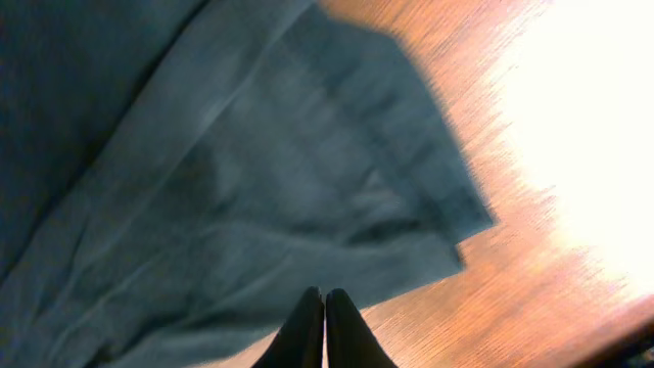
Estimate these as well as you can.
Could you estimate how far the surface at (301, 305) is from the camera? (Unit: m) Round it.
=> 0.08
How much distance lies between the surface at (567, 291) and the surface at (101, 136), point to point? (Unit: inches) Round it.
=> 12
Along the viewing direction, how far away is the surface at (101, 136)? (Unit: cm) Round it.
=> 19
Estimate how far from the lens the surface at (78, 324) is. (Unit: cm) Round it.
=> 25
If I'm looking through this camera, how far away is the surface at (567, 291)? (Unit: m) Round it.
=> 0.20
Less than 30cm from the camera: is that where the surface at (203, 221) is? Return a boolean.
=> true
